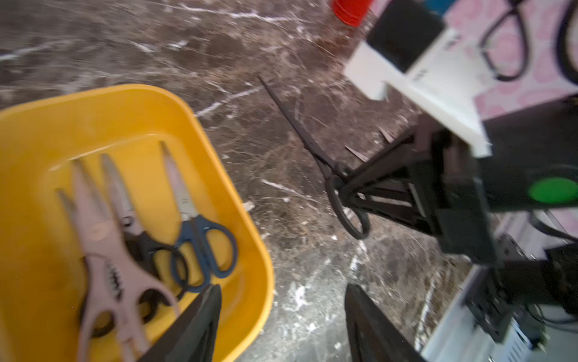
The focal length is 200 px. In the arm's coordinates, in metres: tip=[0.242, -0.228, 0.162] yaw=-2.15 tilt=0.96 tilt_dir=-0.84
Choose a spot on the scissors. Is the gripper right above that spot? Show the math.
Scissors: at (195, 225)
Where the gripper would land: (236, 288)
Offset right in the image ≈ -0.050 m
Offset up in the image ≈ 0.058 m
Image right, in the arm's axes = (cos(yaw), sin(yaw)) = (cos(-2.15), sin(-2.15)) = (-0.547, -0.837)
Image up, in the arm's axes = (-sin(yaw), cos(yaw)) = (0.837, -0.547)
Move = offset right × image right + offset up × image up = -0.050 × (-0.547, -0.837) + 0.058 × (0.837, -0.547) = (0.076, 0.010) m
New position = tip + move = (0.242, -0.228) + (0.076, 0.010) = (0.318, -0.218) m
Length of the move = √(0.076² + 0.010²) = 0.077 m
Lined up (within 0.02 m)? 0.077 ≥ 0.02, so no
